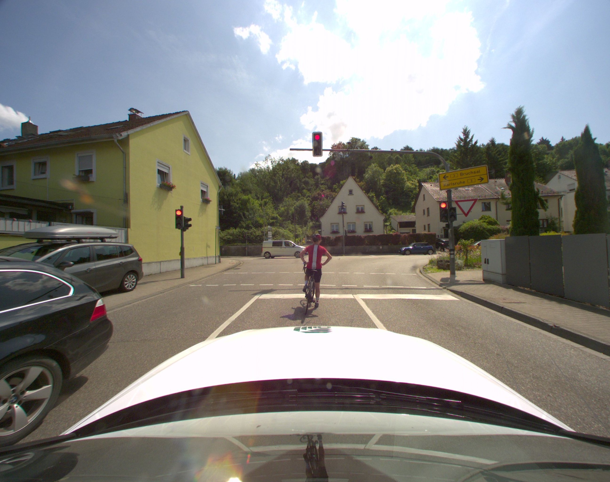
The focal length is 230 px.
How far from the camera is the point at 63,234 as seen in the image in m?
5.85

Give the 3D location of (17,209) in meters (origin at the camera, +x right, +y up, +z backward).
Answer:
(-11.69, 1.21, -9.13)

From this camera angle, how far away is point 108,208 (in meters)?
10.3

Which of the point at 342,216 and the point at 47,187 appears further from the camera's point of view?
the point at 342,216

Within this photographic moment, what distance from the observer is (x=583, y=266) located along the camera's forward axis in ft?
15.6

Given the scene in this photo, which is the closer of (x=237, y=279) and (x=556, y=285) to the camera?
(x=556, y=285)

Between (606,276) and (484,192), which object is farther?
(484,192)

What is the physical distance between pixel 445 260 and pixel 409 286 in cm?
539

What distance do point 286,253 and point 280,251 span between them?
0.66 m

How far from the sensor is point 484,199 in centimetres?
3351

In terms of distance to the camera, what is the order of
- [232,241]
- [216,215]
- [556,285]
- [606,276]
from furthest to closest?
[232,241] → [216,215] → [556,285] → [606,276]

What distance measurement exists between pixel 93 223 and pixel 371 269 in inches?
527

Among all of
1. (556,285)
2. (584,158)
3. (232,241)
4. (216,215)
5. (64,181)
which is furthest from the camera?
(232,241)

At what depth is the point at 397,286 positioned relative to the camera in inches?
310

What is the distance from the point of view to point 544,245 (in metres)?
5.64

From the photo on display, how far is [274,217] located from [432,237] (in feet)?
95.1

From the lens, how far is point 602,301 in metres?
4.42

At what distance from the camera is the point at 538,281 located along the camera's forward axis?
5827 millimetres

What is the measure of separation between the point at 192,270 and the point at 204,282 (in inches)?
176

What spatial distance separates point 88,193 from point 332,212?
28.9 meters

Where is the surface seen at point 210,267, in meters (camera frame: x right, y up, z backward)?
(-6.17, -1.73, -14.25)

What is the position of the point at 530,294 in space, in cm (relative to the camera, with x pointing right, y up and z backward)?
(544, -134, -561)

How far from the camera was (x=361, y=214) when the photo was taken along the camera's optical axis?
3539 cm
